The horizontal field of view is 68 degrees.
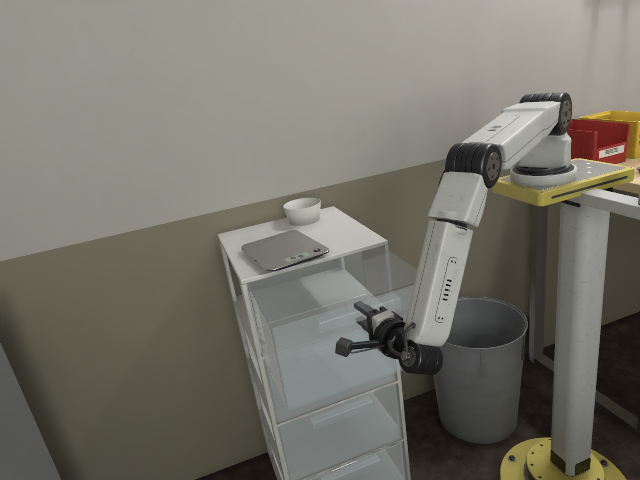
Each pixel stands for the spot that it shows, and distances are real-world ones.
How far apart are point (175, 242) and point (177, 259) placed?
5.5 centimetres

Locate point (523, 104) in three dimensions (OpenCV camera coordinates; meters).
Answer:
(0.424, -0.283, 0.994)

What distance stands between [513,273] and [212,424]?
1300mm

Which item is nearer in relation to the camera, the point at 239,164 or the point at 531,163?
the point at 531,163

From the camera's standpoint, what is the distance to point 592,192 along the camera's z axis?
1008mm

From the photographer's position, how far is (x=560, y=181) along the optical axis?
3.302ft

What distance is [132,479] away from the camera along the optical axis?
162.8 centimetres

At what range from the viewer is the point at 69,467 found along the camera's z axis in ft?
5.04

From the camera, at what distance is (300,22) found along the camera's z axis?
137.5cm

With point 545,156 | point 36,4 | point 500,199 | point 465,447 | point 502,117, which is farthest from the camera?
point 500,199

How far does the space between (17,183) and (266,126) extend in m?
0.69

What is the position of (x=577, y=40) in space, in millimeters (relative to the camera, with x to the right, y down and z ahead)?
(926, -717, 1713)

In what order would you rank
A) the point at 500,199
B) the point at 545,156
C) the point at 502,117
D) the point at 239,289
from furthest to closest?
1. the point at 500,199
2. the point at 239,289
3. the point at 545,156
4. the point at 502,117

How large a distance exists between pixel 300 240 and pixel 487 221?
0.89 metres

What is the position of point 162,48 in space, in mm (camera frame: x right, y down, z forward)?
(-422, -513, 1275)

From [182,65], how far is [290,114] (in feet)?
1.09

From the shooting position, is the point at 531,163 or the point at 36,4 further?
the point at 36,4

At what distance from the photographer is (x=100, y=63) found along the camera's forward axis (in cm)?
123.8

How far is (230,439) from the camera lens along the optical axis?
171.4cm

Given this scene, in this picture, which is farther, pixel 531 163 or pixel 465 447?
pixel 465 447

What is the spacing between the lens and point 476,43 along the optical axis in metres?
1.58

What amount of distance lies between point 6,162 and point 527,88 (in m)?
1.66

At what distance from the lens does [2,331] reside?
53.09 inches
